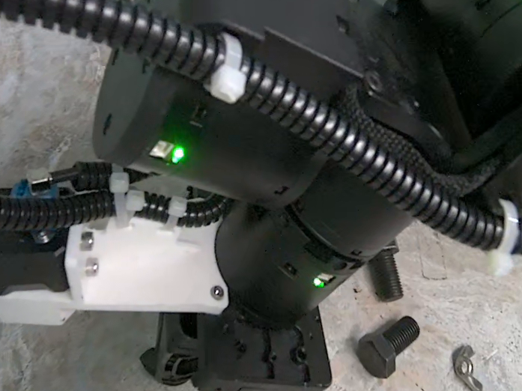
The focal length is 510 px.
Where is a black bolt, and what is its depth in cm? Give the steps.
Location: (378, 348)
Edge pixels: (367, 370), (403, 316)
Apparent span = √((403 - 367)² + (370 - 316)²) = 65 px
Real span ≈ 4.0 cm
Depth = focal length × real span / apparent span = 510 × 4.0 / 65 = 31.4 cm
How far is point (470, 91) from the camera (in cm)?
14.7
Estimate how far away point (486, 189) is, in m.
0.145
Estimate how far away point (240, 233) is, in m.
0.200
